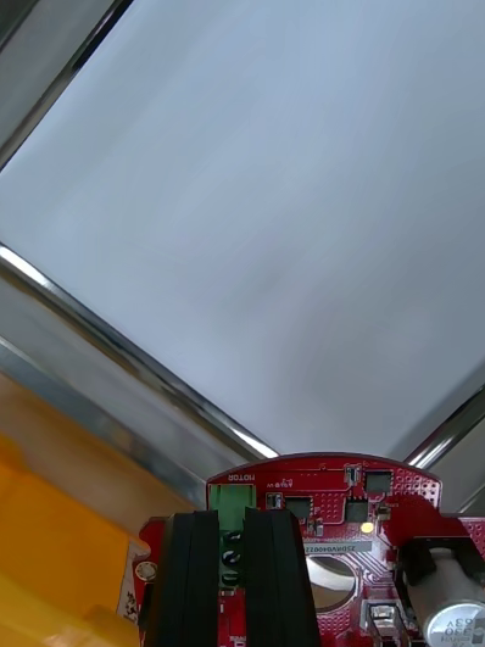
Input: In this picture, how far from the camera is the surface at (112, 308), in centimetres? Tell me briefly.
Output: Roughly 19.1 cm from the viewpoint.
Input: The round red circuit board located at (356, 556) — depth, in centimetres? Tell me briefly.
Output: Somewhere near 12.5 cm.
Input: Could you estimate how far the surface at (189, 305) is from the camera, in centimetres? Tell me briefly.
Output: Roughly 19.4 cm from the viewpoint.
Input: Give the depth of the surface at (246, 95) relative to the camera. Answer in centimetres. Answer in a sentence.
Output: I'd estimate 17.0 cm.
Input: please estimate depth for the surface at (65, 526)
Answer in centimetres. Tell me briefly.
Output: Roughly 20.3 cm from the viewpoint.
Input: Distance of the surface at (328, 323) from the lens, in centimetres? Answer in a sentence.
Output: It's roughly 20.2 cm from the lens.
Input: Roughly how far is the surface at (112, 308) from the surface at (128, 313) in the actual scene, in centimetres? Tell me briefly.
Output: ~0.7 cm
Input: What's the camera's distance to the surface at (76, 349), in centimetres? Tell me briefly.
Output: Roughly 18.4 cm.
